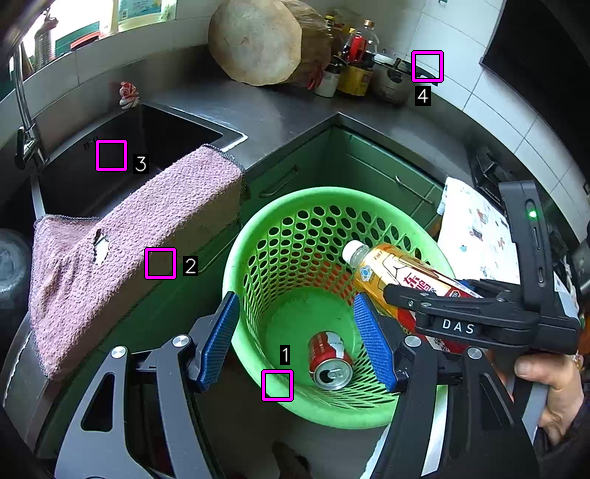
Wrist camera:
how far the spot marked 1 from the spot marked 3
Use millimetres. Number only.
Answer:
612
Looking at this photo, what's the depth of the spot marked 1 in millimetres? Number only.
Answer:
142
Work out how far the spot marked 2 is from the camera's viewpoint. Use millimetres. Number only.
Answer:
231
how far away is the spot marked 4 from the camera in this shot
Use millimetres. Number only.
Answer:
632
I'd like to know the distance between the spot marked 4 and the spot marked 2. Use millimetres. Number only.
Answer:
1111
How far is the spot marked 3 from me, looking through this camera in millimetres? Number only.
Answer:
401
